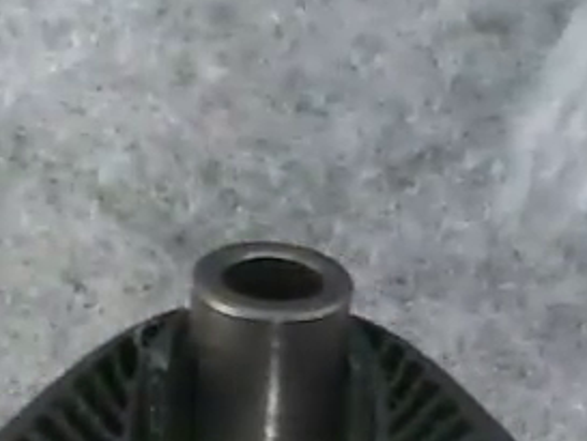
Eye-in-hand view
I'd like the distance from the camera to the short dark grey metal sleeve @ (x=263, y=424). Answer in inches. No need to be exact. 4 inches.
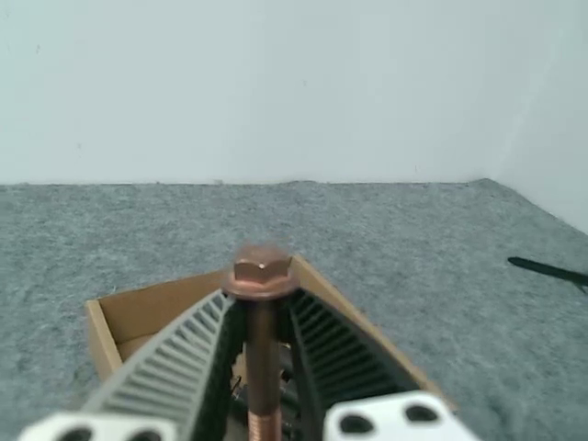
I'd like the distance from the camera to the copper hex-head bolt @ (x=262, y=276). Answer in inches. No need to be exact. 4 inches.
